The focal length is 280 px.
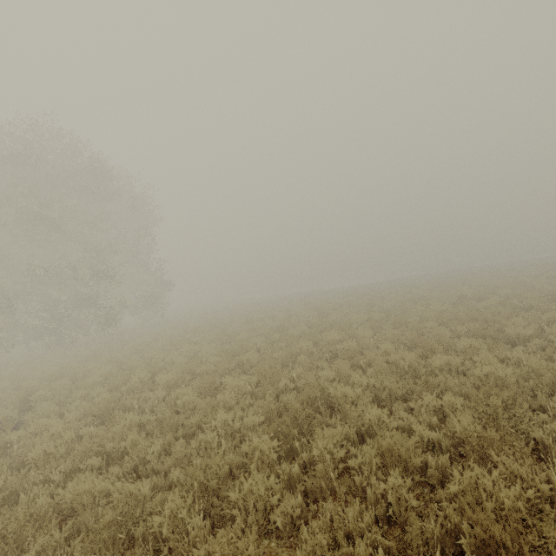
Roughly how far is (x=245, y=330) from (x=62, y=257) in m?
14.0

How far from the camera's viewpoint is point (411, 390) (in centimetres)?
643

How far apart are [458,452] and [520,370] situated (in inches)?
142

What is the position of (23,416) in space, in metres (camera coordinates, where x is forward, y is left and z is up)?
(8.84, 8.08, -4.40)

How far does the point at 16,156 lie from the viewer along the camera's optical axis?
53.2ft

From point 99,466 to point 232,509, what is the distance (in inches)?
142

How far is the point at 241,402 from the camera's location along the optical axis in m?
6.59

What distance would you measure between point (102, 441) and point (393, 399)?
6193 millimetres

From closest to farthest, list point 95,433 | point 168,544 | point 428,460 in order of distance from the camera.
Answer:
point 168,544
point 428,460
point 95,433

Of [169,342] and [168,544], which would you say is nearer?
[168,544]

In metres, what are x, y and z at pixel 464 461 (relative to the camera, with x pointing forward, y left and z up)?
(4.17, -2.80, -2.76)

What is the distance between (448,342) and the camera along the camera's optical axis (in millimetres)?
8398

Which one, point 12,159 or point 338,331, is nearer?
point 338,331

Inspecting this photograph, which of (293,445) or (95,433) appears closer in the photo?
(293,445)

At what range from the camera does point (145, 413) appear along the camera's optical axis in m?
7.32

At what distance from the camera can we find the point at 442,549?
293cm

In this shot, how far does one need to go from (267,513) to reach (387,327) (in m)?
10.4

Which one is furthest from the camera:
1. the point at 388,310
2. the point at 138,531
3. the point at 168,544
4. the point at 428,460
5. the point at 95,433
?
the point at 388,310

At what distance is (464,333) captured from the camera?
980 centimetres

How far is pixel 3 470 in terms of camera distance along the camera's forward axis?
503 centimetres

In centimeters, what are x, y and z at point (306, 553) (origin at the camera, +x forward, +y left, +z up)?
(276, -28, -274)

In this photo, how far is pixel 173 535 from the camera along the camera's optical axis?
3332 millimetres
